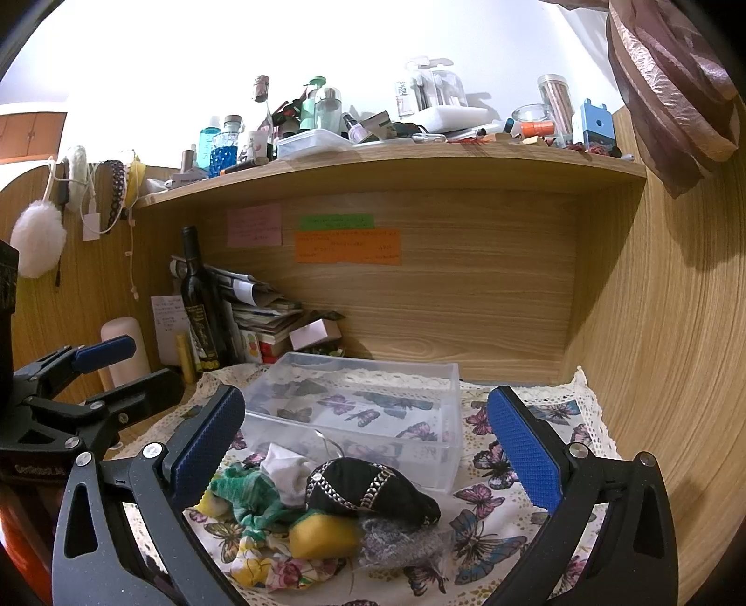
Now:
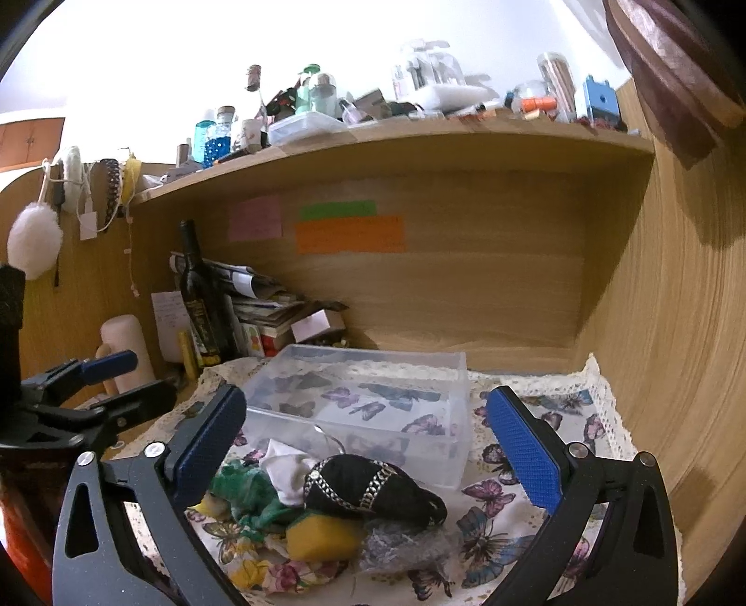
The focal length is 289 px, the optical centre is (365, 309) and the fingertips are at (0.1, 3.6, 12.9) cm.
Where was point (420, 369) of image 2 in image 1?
[413, 379]
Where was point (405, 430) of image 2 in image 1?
[399, 436]
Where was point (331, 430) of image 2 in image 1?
[330, 435]
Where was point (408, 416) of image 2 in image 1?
[402, 423]
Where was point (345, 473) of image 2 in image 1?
[346, 475]
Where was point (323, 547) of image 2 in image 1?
[325, 545]
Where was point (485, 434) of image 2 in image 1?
[476, 441]
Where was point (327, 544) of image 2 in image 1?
[328, 542]
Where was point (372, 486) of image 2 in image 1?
[372, 487]
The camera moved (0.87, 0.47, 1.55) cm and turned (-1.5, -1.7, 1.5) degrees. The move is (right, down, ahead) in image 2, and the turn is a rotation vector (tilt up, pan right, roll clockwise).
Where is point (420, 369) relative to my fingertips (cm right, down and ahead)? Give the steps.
In image 1: (413, 379)
Lens distortion: small
Without the rotation = (413, 379) rotated by (1.5, 1.7, -1.5) degrees = (423, 370)
Shift in x = 423 − 420 = 3 px, too small to triangulate
Estimated depth ≈ 38.0 cm
Right of the camera ≈ 7.4 cm
Down from the camera ≈ 8.2 cm
From the fingertips = (right, down, depth) − fingertips = (7.4, 8.2, 38.0) − (0.1, 3.6, 12.9) = (7.3, 4.6, 25.1) cm
Between the fingers? no
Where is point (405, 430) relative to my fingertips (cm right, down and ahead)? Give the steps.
In image 1: (399, 436)
Lens distortion: small
Without the rotation = (399, 436) rotated by (1.5, 1.7, -1.5) degrees = (410, 427)
Shift in x = 410 − 405 = 5 px, too small to triangulate
Estimated depth ≈ 33.4 cm
Right of the camera ≈ 4.9 cm
Down from the camera ≈ 15.0 cm
From the fingertips = (right, down, depth) − fingertips = (4.9, 15.0, 33.4) − (0.1, 3.6, 12.9) = (4.8, 11.4, 20.5) cm
Between the fingers? no
